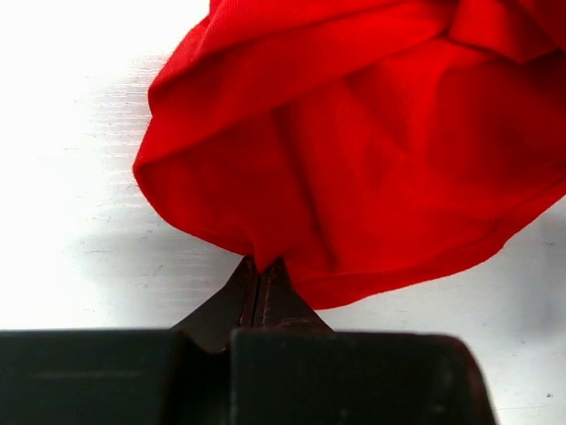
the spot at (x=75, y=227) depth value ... 5 in.
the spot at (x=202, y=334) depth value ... 3 in.
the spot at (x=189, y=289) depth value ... 6 in.
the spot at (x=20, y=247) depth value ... 5 in.
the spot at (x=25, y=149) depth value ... 5 in.
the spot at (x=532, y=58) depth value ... 5 in.
